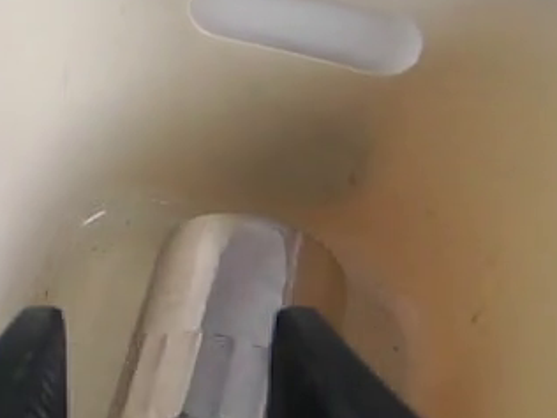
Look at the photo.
I'd like to know the distance between the steel cup seen at [212, 358] and the cream bin seen at [520, 325].
Roughly 8.9 centimeters.
I'd like to know the distance between the spot at pixel [462, 274] and the spot at pixel [0, 403].
Roughly 24.3 centimeters.
I'd like to know the distance between the spot at pixel [193, 150] and the spot at pixel [434, 37].
Roughly 10.4 centimeters.
I'd like to know the distance between the spot at pixel [482, 97] and the spot at pixel [335, 399].
Roughly 20.5 centimeters.
I'd like the distance from the camera to the steel cup seen at [212, 358].
Maybe 25.6 centimeters.
does the cream bin seen at [520, 325] exceed 18 centimeters in distance from the camera
yep
Find how much deeper the spot at pixel [462, 274] is than the spot at pixel [0, 403] in this image.
Something like 22.5 centimeters.
